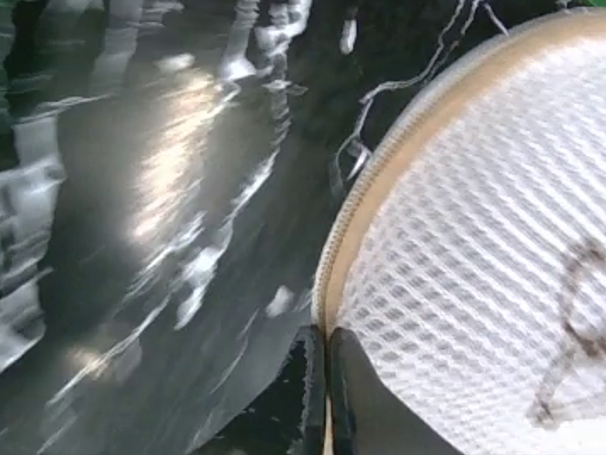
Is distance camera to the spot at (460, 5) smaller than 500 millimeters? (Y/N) Y.
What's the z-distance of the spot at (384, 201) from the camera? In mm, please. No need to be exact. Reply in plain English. It's 146 millimeters away.
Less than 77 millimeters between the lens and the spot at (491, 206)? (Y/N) N.
